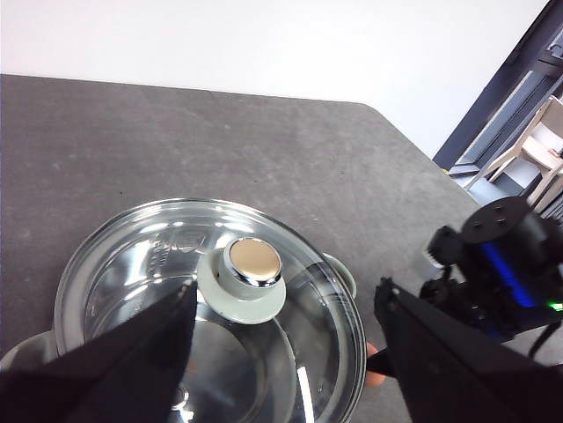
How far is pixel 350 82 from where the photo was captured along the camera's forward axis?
1.110 meters

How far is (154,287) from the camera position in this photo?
348mm

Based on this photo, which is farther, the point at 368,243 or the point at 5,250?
the point at 368,243

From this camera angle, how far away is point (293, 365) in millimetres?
379

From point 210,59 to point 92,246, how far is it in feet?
2.031

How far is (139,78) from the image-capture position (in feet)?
2.503

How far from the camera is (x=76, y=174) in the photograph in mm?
544

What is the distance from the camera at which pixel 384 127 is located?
113.3 centimetres

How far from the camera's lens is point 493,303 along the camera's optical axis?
325 millimetres

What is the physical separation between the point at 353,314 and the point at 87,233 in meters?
0.328

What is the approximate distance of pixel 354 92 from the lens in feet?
3.776

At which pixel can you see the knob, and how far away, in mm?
[251,269], 276 mm

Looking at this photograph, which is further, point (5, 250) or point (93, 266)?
point (5, 250)

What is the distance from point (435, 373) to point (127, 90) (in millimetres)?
779

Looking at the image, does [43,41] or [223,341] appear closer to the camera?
[223,341]

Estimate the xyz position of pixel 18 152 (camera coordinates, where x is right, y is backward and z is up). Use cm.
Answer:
(-35.6, -53.0, 7.8)

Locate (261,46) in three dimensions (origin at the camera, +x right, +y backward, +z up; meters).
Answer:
(-0.057, -0.865, 0.358)

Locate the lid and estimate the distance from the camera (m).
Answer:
(141,282), 0.339 m

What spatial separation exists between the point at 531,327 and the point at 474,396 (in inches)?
11.26
